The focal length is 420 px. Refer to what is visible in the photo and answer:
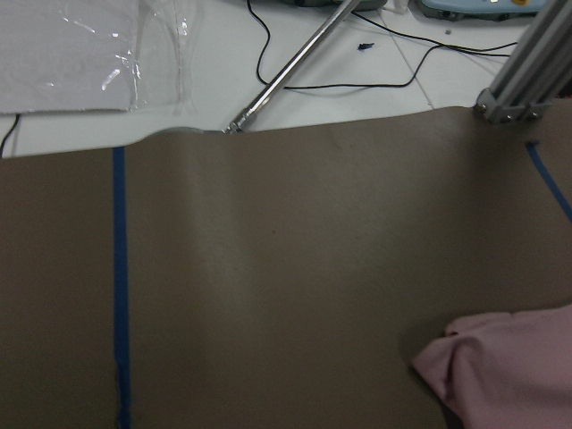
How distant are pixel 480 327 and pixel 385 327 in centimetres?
7.3

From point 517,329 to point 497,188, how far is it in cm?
13.7

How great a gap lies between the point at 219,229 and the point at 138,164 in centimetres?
9.7

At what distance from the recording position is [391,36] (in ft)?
2.237

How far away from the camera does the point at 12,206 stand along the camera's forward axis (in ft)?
1.097

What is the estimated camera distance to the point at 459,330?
315mm

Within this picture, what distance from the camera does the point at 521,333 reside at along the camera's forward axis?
12.48 inches

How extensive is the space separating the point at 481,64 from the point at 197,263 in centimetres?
58.2

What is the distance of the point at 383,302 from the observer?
0.321 metres

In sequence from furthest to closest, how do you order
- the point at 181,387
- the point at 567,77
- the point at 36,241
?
the point at 567,77 > the point at 36,241 > the point at 181,387

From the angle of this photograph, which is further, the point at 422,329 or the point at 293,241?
the point at 293,241

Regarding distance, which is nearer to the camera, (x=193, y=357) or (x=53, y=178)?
(x=193, y=357)

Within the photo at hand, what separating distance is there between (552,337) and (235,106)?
1.444 ft

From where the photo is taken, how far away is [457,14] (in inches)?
28.00

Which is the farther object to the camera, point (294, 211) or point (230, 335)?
point (294, 211)

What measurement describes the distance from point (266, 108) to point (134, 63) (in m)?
0.200

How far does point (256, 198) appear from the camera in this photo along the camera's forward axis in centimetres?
36.1

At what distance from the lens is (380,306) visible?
32.0cm

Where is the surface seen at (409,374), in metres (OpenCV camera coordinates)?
(0.087, 0.112, 0.294)

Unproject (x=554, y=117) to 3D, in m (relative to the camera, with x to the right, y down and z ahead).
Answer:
(0.294, -0.109, 0.454)

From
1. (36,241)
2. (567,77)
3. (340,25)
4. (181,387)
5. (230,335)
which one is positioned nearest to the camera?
(181,387)

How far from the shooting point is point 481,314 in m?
0.324

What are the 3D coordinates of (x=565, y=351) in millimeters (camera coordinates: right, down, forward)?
(211, 102, 313)
